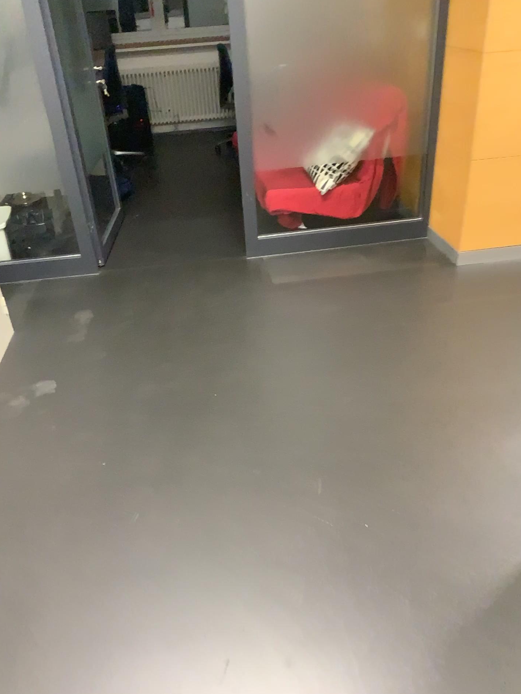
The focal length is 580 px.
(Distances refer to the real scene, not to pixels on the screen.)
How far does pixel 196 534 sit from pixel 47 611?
17.6 inches

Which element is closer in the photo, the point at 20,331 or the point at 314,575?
the point at 314,575

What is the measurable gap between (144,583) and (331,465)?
71 centimetres

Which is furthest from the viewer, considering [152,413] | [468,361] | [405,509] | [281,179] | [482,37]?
[281,179]

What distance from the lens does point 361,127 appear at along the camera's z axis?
10.8 feet

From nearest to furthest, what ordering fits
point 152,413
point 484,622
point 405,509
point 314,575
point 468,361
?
point 484,622
point 314,575
point 405,509
point 152,413
point 468,361

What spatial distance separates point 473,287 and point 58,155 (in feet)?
7.62

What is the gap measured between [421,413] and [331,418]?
1.11 feet

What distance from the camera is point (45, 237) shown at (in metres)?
3.63

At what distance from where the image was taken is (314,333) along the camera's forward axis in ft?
8.95

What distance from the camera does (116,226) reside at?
412 centimetres

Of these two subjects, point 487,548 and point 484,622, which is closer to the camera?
point 484,622

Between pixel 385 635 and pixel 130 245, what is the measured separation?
9.70 ft

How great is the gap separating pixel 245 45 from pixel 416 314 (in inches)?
63.8

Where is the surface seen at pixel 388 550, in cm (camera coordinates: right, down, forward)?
(37, 58, 167)

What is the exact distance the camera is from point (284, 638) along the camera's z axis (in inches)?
57.8

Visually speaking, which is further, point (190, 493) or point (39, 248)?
point (39, 248)

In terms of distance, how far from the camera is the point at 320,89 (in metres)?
3.15

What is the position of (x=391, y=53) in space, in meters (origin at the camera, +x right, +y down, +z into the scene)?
(0.70, -1.58, 3.11)

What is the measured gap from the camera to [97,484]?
1.96m

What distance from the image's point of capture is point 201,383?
96.2 inches

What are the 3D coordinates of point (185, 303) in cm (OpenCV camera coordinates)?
(-40, -23, 307)

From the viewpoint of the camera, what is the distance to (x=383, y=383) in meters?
2.36
